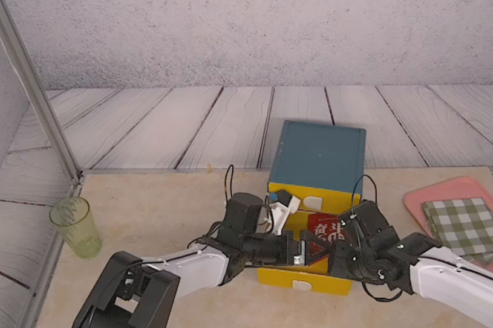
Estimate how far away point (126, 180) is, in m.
1.232
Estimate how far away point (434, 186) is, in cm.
120.3
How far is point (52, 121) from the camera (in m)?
1.122
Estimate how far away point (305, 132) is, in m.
1.005
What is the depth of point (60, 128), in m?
1.161
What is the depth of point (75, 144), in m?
1.203
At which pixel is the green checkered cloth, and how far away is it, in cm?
(470, 226), 109.5 cm
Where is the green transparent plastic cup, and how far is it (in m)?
(86, 243), 1.036 m
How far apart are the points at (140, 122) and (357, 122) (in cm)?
55.3
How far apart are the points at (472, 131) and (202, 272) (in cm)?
86.3
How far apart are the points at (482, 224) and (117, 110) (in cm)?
93.1
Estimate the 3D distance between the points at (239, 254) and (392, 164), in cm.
66.6
